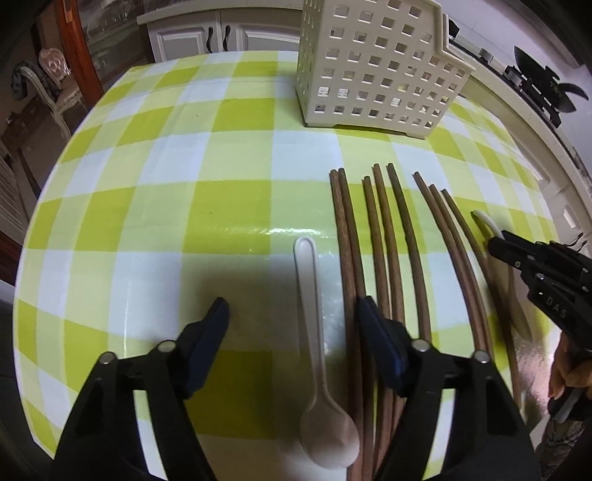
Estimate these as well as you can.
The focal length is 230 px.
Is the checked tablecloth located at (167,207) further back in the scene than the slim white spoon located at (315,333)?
yes
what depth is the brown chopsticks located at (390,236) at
about 14.9 centimetres
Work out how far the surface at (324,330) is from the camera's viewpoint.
about 12.4 centimetres
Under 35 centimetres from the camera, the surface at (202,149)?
yes
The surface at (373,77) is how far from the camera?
about 13.7 centimetres
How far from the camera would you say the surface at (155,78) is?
about 22.5 centimetres
